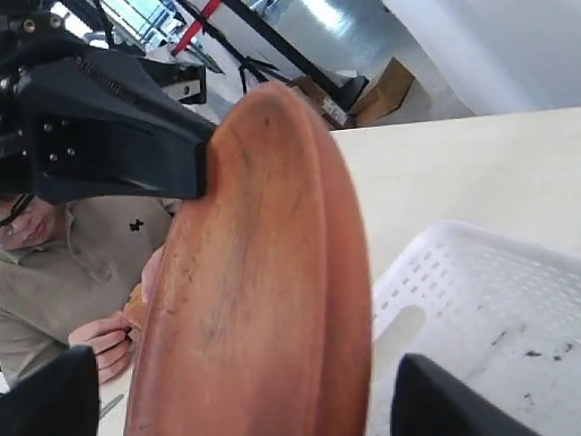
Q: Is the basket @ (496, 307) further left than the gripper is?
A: No
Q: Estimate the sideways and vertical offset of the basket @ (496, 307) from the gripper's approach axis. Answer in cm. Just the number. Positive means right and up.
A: [14.8, -6.7]
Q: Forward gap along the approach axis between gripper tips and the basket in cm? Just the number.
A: 18.0
